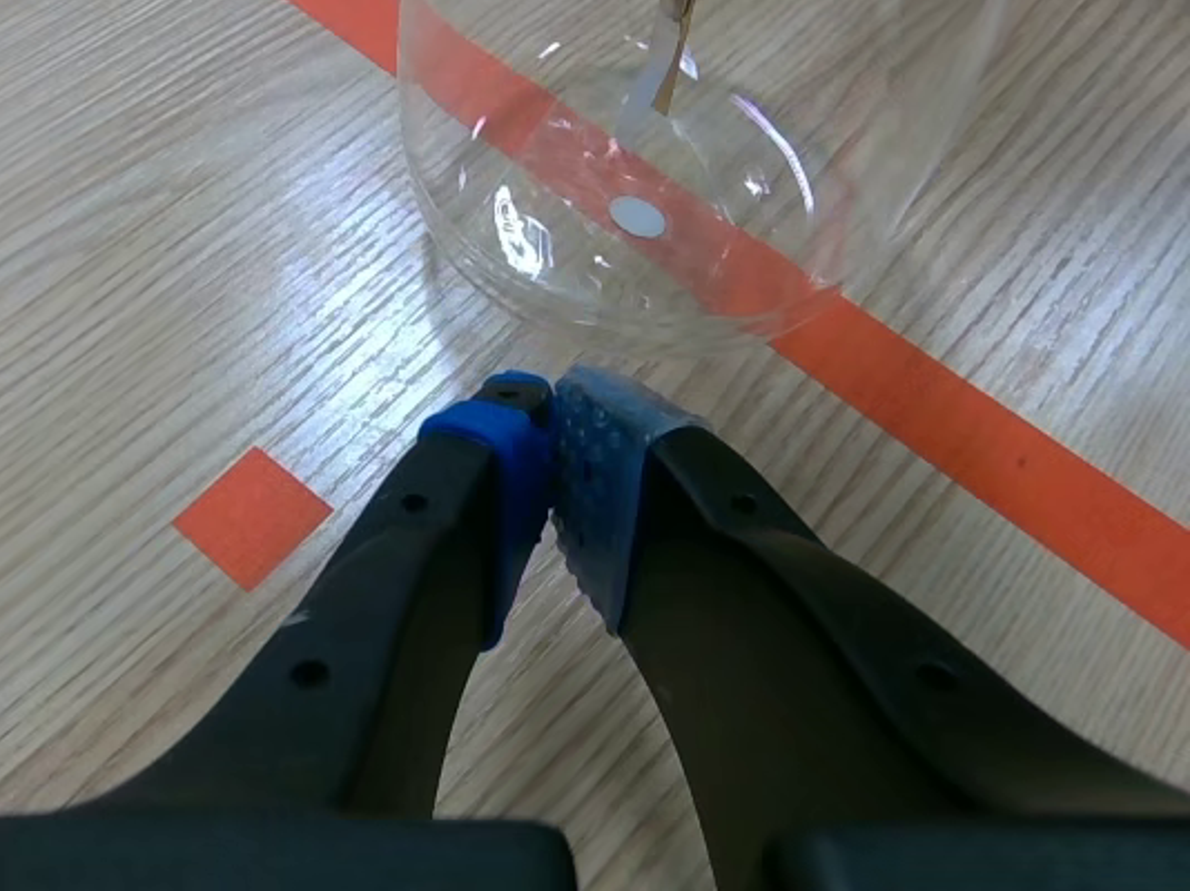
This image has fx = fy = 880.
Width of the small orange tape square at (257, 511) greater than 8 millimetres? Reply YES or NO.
YES.
